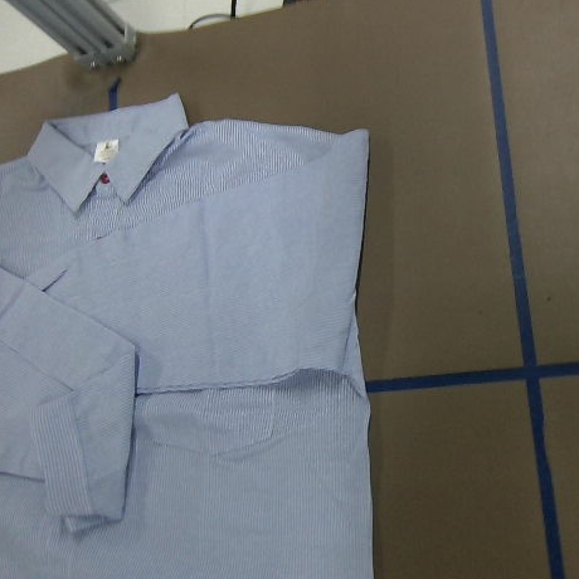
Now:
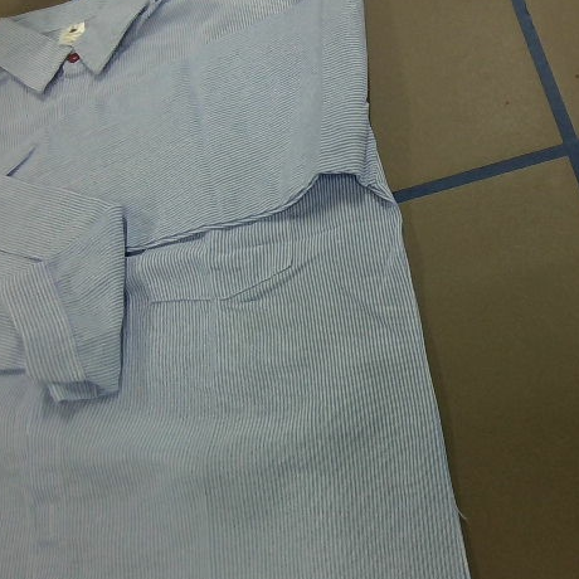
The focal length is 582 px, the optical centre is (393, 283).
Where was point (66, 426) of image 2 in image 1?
[77, 547]
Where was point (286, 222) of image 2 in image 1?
[272, 392]
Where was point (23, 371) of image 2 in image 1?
[45, 491]
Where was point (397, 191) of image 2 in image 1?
[370, 382]
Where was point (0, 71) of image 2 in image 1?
[42, 179]
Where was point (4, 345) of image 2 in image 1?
[31, 457]
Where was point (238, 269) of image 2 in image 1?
[227, 430]
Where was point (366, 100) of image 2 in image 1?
[355, 288]
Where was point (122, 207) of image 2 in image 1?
[136, 346]
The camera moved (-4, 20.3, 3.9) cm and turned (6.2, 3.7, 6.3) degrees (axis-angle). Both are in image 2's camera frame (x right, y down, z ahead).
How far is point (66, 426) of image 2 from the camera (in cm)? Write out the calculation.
Same point in image 1: (77, 547)
Lens distortion: small
With the camera's turn undone = (77, 547) rotated by (-6.2, -3.7, -6.3) degrees = (43, 679)
Shift in y = 679 - 426 = 253 px
Pixels from centre = 679 - 283 = 396 px
Depth = (focal length * move down - pixels from centre * move ahead) / shift = (582 * 20.3 - 396 * 3.9) / 253 = (11814.6 - 1544.4) / 253 = 10270.2 / 253 = 40.6 cm
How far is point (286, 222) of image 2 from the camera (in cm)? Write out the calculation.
Same point in image 1: (272, 392)
Lens distortion: small
With the camera's turn undone = (272, 392) rotated by (-6.2, -3.7, -6.3) degrees = (245, 476)
Shift in y = 476 - 222 = 254 px
Pixels from centre = 476 - 283 = 193 px
Depth = (focal length * move down - pixels from centre * move ahead) / shift = (582 * 20.3 - 193 * 3.9) / 254 = (11814.6 - 752.7) / 254 = 11061.9 / 254 = 43.6 cm
